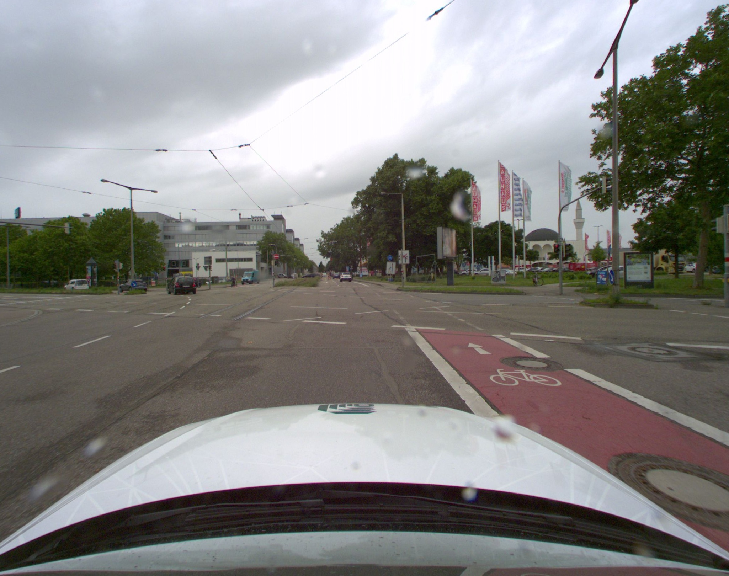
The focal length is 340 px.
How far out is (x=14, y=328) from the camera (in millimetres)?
11072

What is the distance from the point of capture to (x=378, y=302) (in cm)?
1768

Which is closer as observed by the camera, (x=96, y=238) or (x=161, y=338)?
(x=161, y=338)

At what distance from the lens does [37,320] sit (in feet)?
42.7

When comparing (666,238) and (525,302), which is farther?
(666,238)

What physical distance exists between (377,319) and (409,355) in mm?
4949

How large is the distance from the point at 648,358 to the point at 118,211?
78884 mm

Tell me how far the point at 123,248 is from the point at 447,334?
71.3m

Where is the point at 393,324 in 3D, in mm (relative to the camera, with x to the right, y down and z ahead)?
(804, 1034, 10194)

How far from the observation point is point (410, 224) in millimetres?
57415

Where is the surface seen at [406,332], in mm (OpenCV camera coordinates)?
(1014, 1086, 8738)

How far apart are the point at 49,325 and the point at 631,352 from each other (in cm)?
1651

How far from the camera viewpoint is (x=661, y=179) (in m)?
22.3

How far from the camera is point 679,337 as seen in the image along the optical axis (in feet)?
26.3

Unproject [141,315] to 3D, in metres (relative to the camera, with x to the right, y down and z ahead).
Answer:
(-9.39, 1.12, 13.86)

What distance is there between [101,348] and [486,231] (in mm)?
52721

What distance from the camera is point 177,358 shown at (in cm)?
637

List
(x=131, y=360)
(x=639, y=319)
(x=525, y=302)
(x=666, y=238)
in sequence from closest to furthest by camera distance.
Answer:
(x=131, y=360) < (x=639, y=319) < (x=525, y=302) < (x=666, y=238)

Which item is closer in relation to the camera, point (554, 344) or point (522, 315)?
point (554, 344)

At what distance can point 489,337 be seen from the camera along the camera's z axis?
8038 mm

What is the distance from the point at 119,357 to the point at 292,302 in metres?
12.3

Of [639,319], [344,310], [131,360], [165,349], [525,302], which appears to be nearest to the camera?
[131,360]

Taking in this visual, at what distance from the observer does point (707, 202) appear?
19602 mm
